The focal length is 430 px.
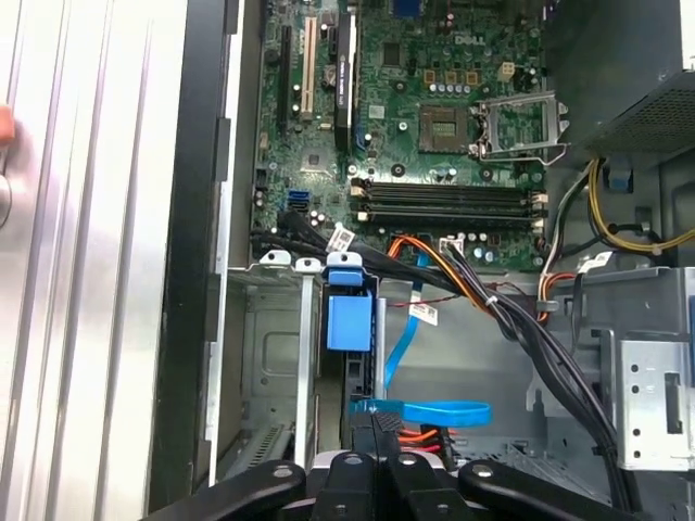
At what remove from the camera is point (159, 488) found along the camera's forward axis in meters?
0.190

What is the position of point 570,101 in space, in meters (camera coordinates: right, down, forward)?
(0.181, -0.133, 0.342)

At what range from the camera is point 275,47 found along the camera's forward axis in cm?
38.3

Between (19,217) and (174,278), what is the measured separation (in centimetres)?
28.9

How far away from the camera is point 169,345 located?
0.197m

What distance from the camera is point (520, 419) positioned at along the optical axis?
364mm

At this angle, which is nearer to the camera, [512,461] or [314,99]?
[512,461]

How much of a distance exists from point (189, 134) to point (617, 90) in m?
0.272

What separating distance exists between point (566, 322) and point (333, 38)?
0.302 meters

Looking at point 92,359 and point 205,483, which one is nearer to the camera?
point 205,483

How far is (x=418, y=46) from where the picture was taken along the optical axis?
0.382m

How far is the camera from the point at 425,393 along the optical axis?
368 mm

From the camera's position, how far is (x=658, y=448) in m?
0.204

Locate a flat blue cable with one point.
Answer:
(424,413)

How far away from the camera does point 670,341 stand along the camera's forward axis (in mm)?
214

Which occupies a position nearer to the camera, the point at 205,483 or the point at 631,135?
the point at 205,483

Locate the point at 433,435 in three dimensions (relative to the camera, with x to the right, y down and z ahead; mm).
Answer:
(45, 87, 221)

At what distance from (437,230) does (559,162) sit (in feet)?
0.409
